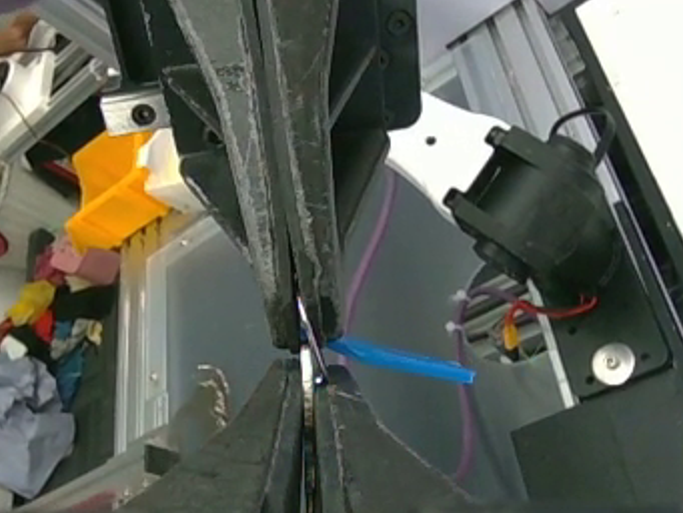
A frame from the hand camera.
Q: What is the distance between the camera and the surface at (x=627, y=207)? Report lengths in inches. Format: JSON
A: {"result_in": 23.2}
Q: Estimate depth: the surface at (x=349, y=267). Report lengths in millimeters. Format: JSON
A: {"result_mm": 739}
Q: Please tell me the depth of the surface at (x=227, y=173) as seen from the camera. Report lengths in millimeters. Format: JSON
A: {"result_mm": 180}
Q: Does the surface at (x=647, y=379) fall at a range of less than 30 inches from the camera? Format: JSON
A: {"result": true}
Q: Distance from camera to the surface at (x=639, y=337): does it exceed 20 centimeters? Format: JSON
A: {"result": true}
